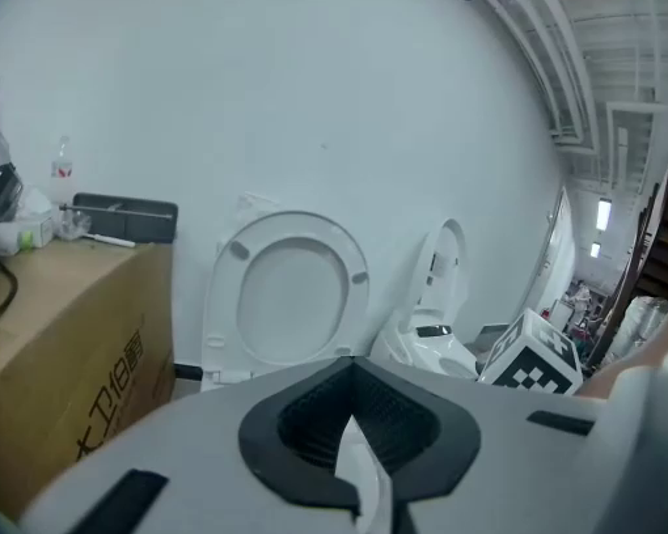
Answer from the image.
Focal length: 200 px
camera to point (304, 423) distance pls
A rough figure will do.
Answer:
Approximately 7 centimeters.
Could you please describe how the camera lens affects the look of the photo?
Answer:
The photo has a wide-angle, fisheye look, with straight lines appearing curved towards the edges.
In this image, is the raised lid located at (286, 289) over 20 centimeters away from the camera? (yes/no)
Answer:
yes
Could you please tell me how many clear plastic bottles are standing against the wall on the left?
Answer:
There is one clear plastic bottle.
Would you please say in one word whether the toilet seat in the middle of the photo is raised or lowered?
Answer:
Raised
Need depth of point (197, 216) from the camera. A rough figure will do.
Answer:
I'd estimate 56 centimeters.
